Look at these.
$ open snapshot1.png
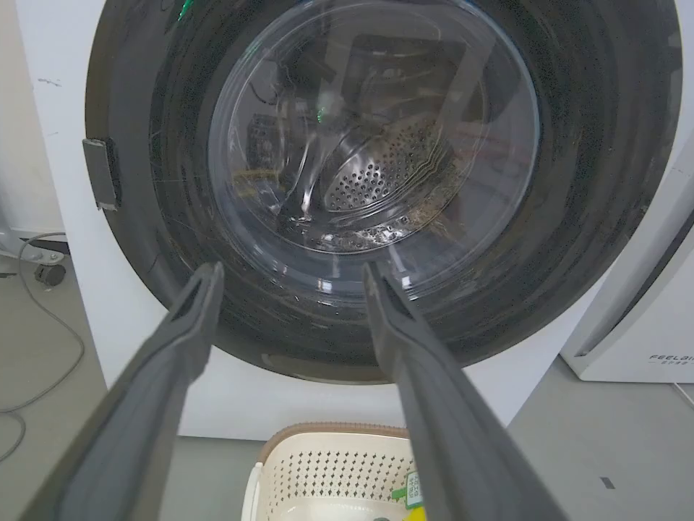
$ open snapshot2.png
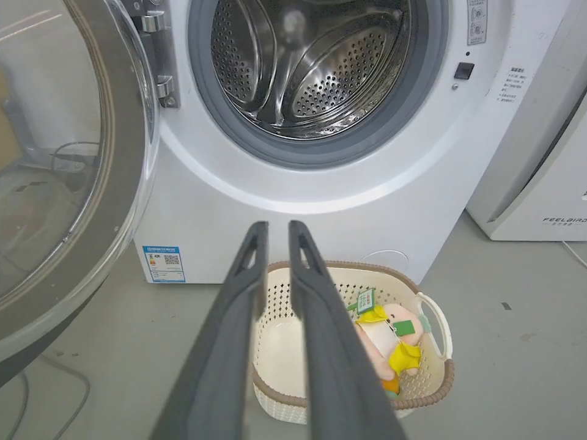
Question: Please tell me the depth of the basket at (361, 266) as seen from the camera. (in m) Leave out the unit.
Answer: 0.564

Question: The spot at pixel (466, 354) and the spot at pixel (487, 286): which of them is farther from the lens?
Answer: spot at pixel (487, 286)

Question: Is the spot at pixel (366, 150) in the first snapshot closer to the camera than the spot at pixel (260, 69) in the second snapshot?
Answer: yes

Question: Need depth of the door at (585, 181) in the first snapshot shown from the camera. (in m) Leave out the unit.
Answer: 0.336

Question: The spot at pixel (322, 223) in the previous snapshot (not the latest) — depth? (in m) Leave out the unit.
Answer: 0.421

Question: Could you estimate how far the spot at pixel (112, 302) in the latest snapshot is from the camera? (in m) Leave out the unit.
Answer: 0.626

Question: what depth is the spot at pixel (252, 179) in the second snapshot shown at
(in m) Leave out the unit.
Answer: 0.505

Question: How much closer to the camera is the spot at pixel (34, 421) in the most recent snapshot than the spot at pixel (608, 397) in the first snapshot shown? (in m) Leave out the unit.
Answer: 0.381

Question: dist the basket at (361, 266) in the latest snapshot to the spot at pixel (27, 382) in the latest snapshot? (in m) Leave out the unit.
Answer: 0.617

